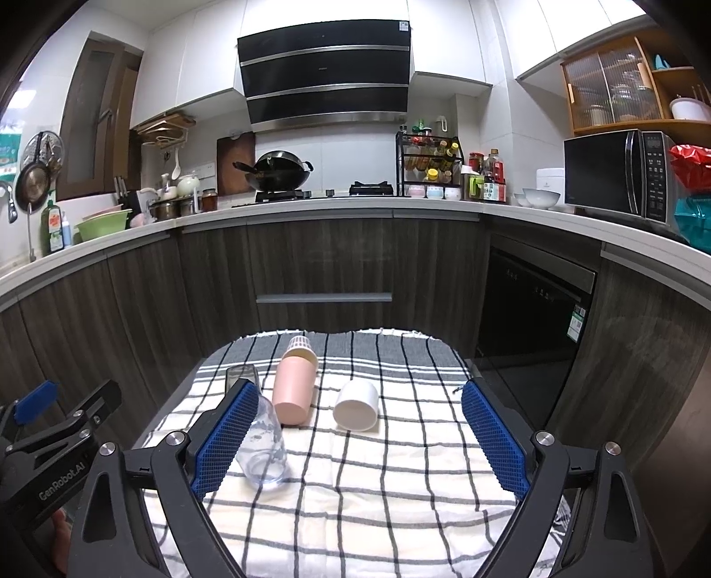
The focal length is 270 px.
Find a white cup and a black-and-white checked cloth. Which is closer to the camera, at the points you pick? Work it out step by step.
White cup: pixel (356, 404), depth ~ 38.1 cm
Black-and-white checked cloth: pixel (403, 498), depth ~ 27.8 cm
Depths: 27.8 < 38.1
Closer: black-and-white checked cloth
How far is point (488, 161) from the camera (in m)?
1.034
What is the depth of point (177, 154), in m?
1.263
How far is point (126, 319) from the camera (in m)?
0.728
